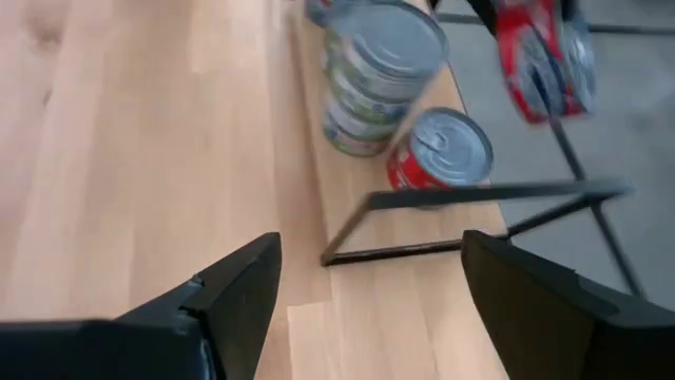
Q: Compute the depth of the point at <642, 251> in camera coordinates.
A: It's 1510 mm away.
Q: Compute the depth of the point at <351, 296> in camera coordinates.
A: It's 355 mm away.
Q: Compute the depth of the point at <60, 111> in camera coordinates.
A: It's 372 mm away.
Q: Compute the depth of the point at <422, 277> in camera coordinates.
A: It's 379 mm away.
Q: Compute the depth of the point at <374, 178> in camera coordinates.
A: It's 368 mm away.
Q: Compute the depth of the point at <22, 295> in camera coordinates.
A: It's 296 mm away.
